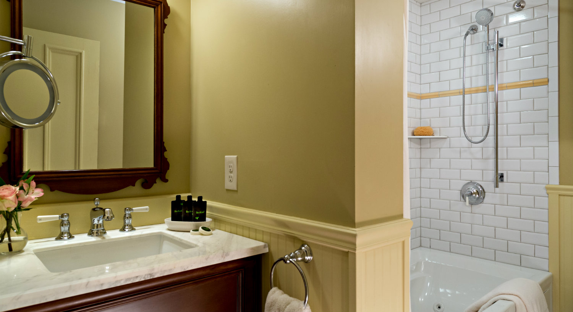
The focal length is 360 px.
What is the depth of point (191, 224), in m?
1.468
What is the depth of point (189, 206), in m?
1.491
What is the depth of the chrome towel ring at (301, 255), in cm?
112.1
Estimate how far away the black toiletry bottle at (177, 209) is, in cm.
150.6
